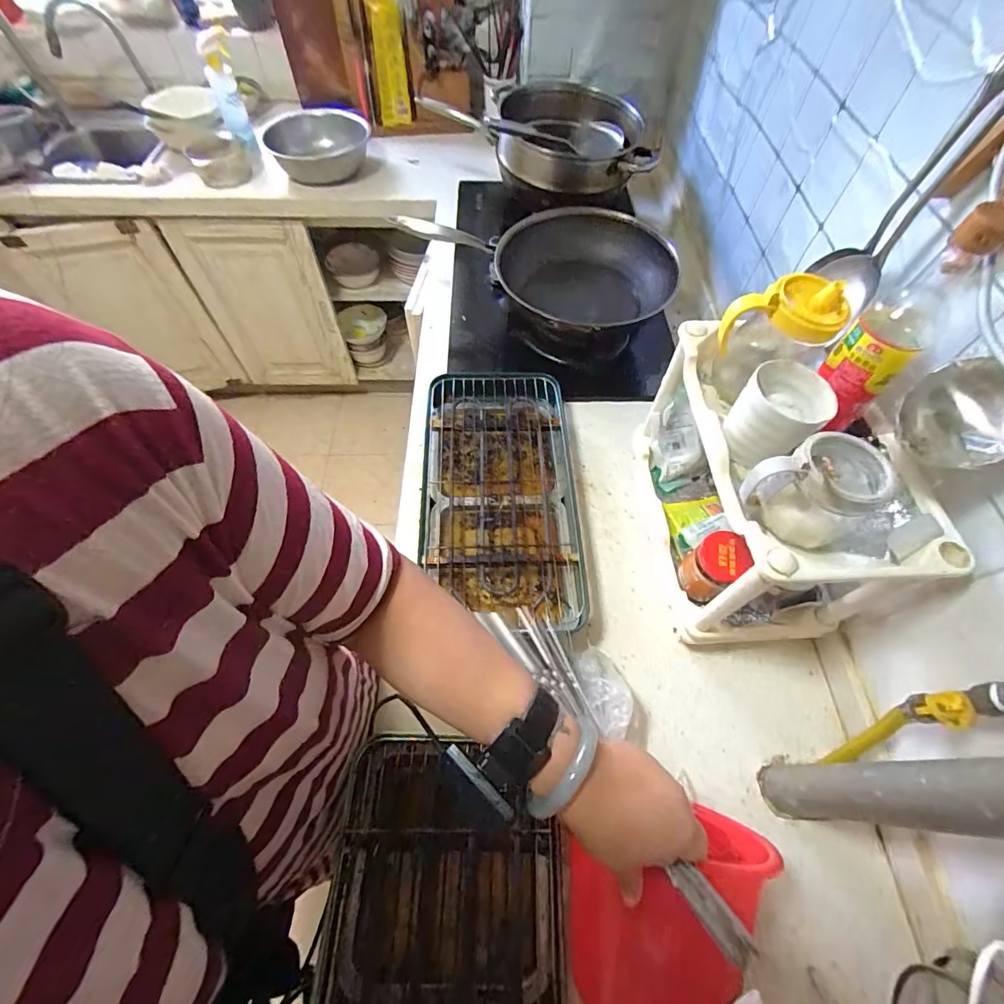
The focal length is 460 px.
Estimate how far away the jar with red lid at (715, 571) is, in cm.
59.1
